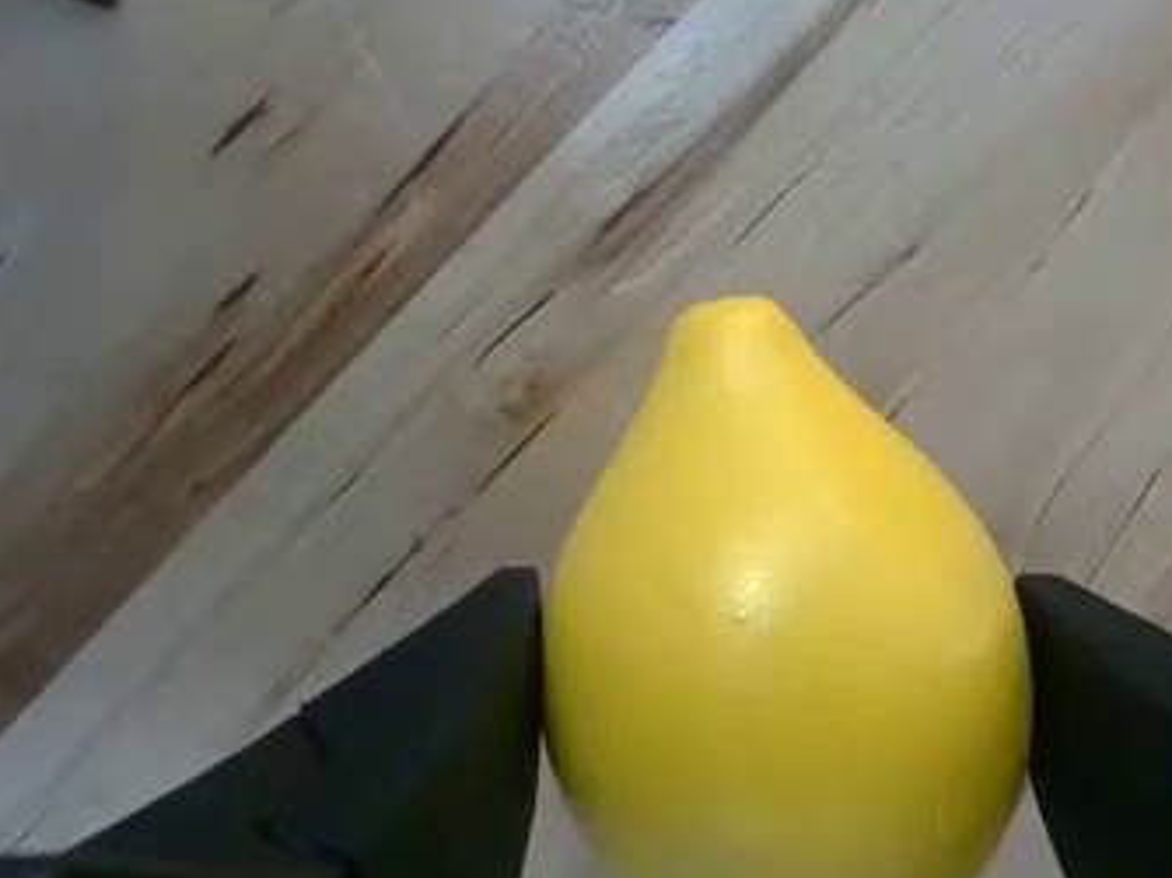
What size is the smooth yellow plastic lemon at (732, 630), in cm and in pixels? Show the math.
Real size ≈ 4.4 cm
Endpoints: (591, 489), (977, 875)
Size in the image = √((977 - 591)² + (875 - 489)²) = 546 px
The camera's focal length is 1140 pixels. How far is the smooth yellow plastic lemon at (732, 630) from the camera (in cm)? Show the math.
Distance from the camera = focal length · real size / size in the image = 1140 · 4.4 / 546 = 9.2 cm
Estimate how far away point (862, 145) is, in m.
0.118
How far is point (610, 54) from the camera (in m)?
0.109
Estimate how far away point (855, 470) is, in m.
0.091
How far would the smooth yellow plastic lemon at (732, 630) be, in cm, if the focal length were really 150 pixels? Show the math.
Distance from the camera = focal length · real size / size in the image = 150 · 4.4 / 546 = 1.2 cm
